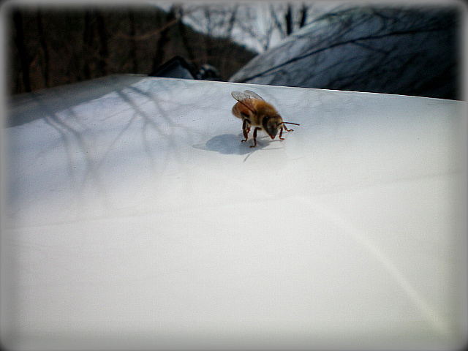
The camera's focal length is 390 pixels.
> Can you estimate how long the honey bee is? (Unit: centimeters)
About 1.3cm.
